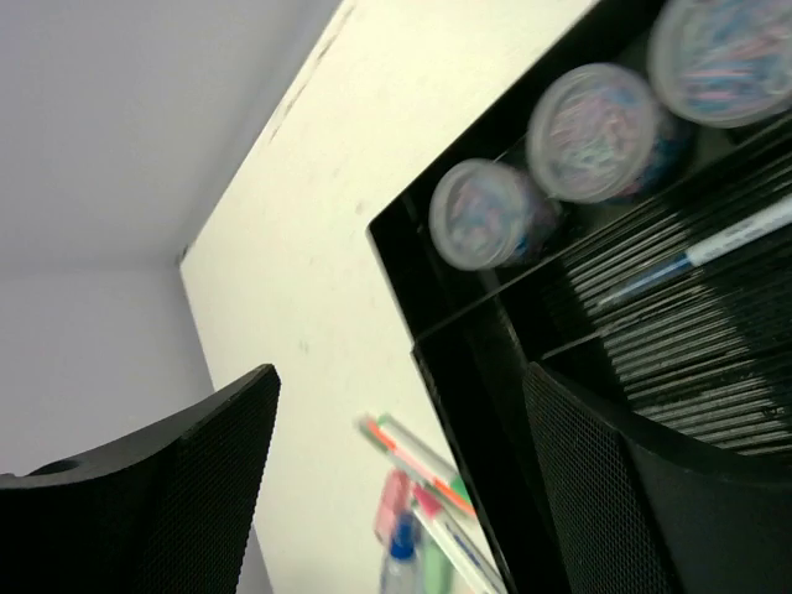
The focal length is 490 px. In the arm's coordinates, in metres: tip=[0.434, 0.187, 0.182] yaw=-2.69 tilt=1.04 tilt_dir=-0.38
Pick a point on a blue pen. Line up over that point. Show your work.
Blue pen: pixel (730, 240)
Spot straight below the gripper: (637, 300)
Offset right in the picture ≈ 0.040 m
Offset up in the picture ≈ 0.033 m
Picture right, in the arm's axes = (cos(yaw), sin(yaw)) = (cos(-2.69), sin(-2.69)) = (-0.900, -0.436)
Picture up, in the arm's axes = (-sin(yaw), cos(yaw)) = (0.436, -0.900)
Move = offset right × picture right + offset up × picture up = 0.040 × (-0.900, -0.436) + 0.033 × (0.436, -0.900) = (-0.022, -0.047) m
Goal = tip + move = (0.434, 0.187) + (-0.022, -0.047) = (0.412, 0.140) m
Length of the move = √((-0.022)² + (-0.047)²) = 0.052 m
Lined up before the move (within 0.02 m)? 0.052 ≥ 0.02, so no
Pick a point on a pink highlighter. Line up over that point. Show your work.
Pink highlighter: pixel (394, 498)
Spot straight below the gripper: (637, 300)
Offset right in the picture ≈ -0.199 m
Offset up in the picture ≈ -0.208 m
Picture right, in the arm's axes = (cos(yaw), sin(yaw)) = (cos(-2.69), sin(-2.69)) = (-0.900, -0.436)
Picture up, in the arm's axes = (-sin(yaw), cos(yaw)) = (0.436, -0.900)
Move = offset right × picture right + offset up × picture up = -0.199 × (-0.900, -0.436) + (-0.208) × (0.436, -0.900) = (0.088, 0.274) m
Goal = tip + move = (0.434, 0.187) + (0.088, 0.274) = (0.522, 0.461) m
Length of the move = √(0.088² + 0.274²) = 0.288 m
Lined up before the move (within 0.02 m)? 0.288 ≥ 0.02, so no
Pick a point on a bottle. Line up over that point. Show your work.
Bottle: pixel (400, 576)
Spot straight below the gripper: (637, 300)
Offset right in the picture ≈ -0.177 m
Offset up in the picture ≈ -0.270 m
Picture right, in the arm's axes = (cos(yaw), sin(yaw)) = (cos(-2.69), sin(-2.69)) = (-0.900, -0.436)
Picture up, in the arm's axes = (-sin(yaw), cos(yaw)) = (0.436, -0.900)
Move = offset right × picture right + offset up × picture up = -0.177 × (-0.900, -0.436) + (-0.270) × (0.436, -0.900) = (0.042, 0.320) m
Goal = tip + move = (0.434, 0.187) + (0.042, 0.320) = (0.476, 0.507) m
Length of the move = √(0.042² + 0.320²) = 0.323 m
Lined up before the move (within 0.02 m)? 0.323 ≥ 0.02, so no
